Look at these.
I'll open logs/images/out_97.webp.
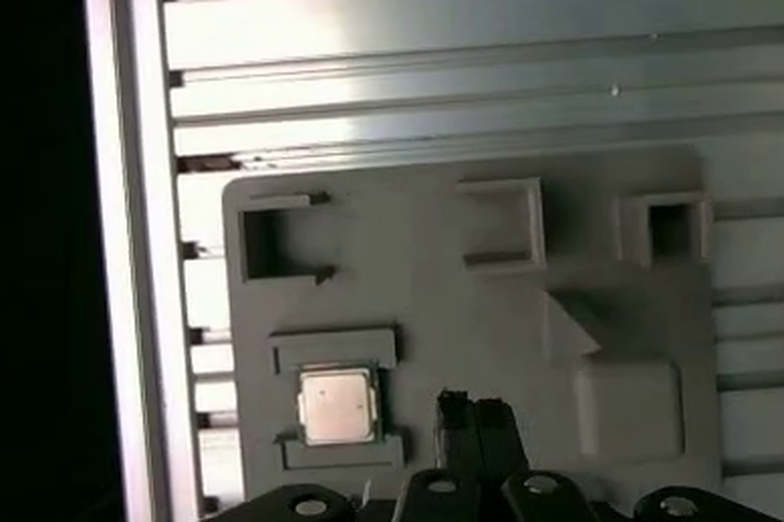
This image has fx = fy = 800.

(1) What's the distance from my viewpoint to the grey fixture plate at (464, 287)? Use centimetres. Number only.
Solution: 36.1
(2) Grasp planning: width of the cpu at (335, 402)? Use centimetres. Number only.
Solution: 3.4
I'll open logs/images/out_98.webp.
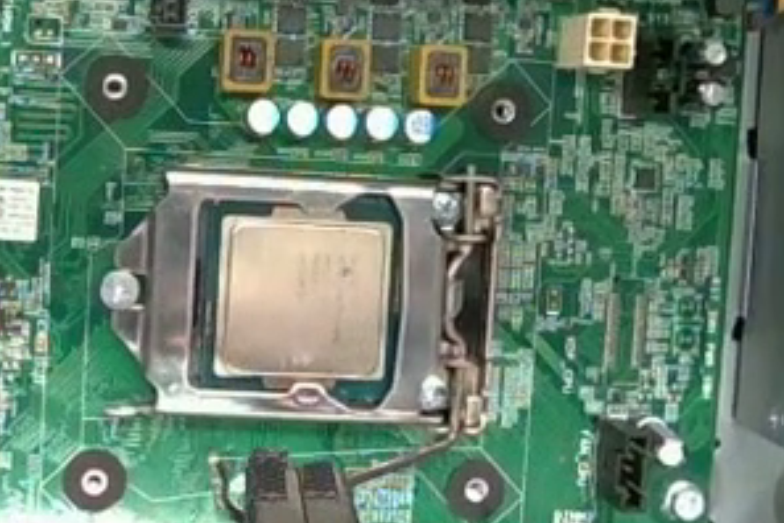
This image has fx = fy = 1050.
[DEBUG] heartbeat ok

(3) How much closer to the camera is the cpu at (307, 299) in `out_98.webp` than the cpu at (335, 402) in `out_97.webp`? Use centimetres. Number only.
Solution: 15.3
